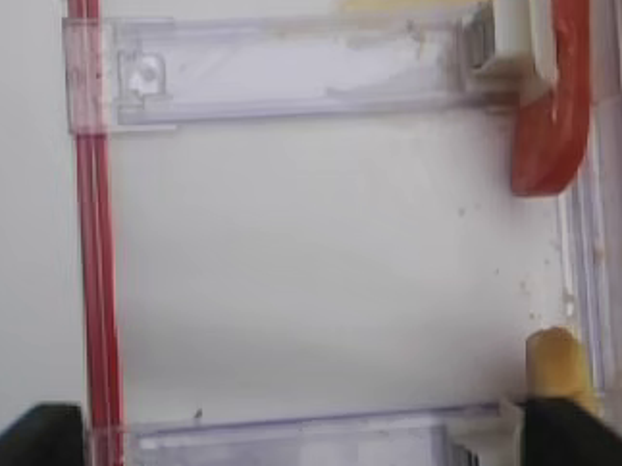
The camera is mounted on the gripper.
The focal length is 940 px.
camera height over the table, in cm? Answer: The camera is at 32.3 cm.
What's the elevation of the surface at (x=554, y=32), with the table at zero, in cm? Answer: Its height is 4.4 cm.
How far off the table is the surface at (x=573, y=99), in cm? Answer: Its height is 4.7 cm.
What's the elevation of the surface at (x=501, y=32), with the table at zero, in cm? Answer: Its height is 4.3 cm.
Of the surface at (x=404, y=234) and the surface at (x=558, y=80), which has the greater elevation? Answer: It's the surface at (x=558, y=80).
